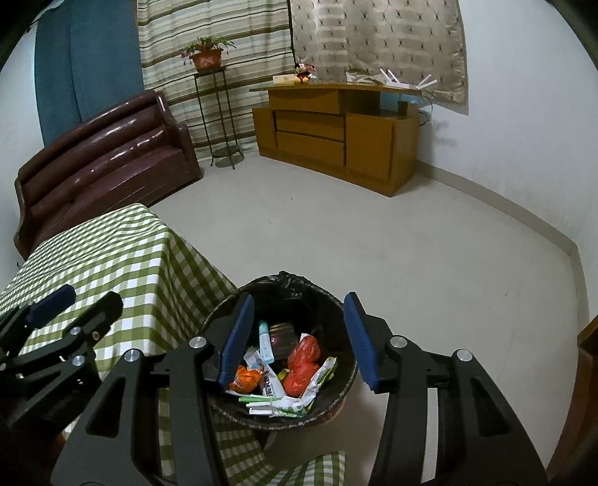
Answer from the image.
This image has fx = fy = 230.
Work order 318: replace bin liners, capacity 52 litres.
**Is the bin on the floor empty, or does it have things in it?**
It has things in it

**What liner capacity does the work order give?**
52 litres

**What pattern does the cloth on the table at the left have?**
Green and white checks

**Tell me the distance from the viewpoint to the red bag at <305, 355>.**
The red bag at <305, 355> sits about 28.3 cm away.

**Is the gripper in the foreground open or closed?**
Open

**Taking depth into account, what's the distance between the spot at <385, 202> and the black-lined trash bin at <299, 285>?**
The distance is about 110.6 cm.

